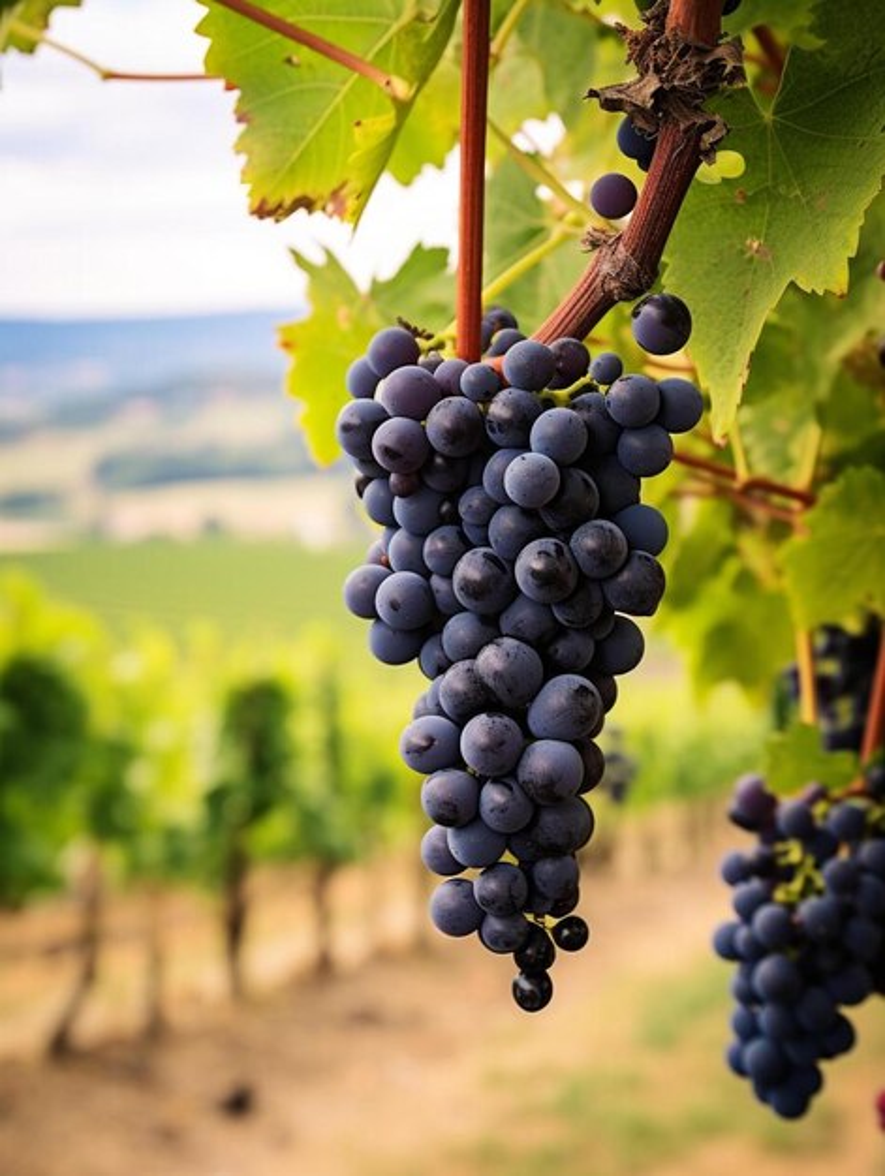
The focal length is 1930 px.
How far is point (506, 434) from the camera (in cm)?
46.8
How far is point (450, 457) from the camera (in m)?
0.480
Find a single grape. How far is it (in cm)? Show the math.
Pixel: (510, 671)
Edge pixels: (491, 641), (528, 701)
Apparent span = sqrt((528 - 491)**2 + (701 - 641)**2) = 70 px
True span ~ 1.7 cm
Distance from the camera = focal length * true span / apparent span = 1930 * 1.7 / 70 = 46.9 cm
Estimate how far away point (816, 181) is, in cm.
51.1
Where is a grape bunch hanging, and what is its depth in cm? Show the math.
Pixel: (512, 600)
Edge pixels: (512, 318), (517, 1000)
Apparent span = sqrt((517 - 512)**2 + (1000 - 318)**2) = 682 px
True span ~ 16.8 cm
Distance from the camera = focal length * true span / apparent span = 1930 * 16.8 / 682 = 47.5 cm
